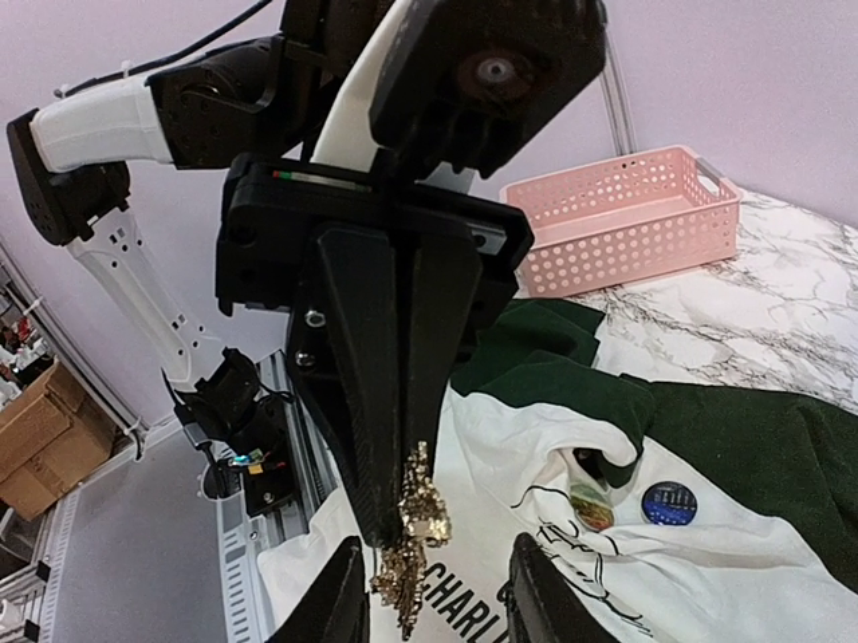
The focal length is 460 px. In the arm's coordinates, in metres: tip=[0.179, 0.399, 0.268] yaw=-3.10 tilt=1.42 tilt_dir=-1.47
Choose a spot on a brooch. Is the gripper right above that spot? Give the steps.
Brooch: at (418, 535)
Spot straight below the gripper: (436, 555)
Offset right in the image ≈ 0.002 m
Offset up in the image ≈ -0.003 m
Image right, in the arm's axes = (cos(yaw), sin(yaw)) = (cos(-3.10), sin(-3.10)) = (-0.999, -0.042)
Image up, in the arm's axes = (-sin(yaw), cos(yaw)) = (0.042, -0.999)
Move = offset right × image right + offset up × image up = 0.002 × (-0.999, -0.042) + (-0.003) × (0.042, -0.999) = (-0.002, 0.003) m
Target = tip + move = (0.179, 0.399) + (-0.002, 0.003) = (0.177, 0.402) m
Length of the move = √((-0.002)² + 0.003²) = 0.004 m
Lined up (within 0.02 m)? 0.004 < 0.02, so yes
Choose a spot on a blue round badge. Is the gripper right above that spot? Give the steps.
Blue round badge: at (669, 503)
Spot straight below the gripper: (436, 555)
Offset right in the image ≈ 0.098 m
Offset up in the image ≈ 0.115 m
Image right, in the arm's axes = (cos(yaw), sin(yaw)) = (cos(-3.10), sin(-3.10)) = (-0.999, -0.042)
Image up, in the arm's axes = (-sin(yaw), cos(yaw)) = (0.042, -0.999)
Move = offset right × image right + offset up × image up = 0.098 × (-0.999, -0.042) + 0.115 × (0.042, -0.999) = (-0.093, -0.119) m
Target = tip + move = (0.179, 0.399) + (-0.093, -0.119) = (0.086, 0.280) m
Length of the move = √((-0.093)² + (-0.119)²) = 0.151 m
Lined up (within 0.02 m)? 0.151 ≥ 0.02, so no
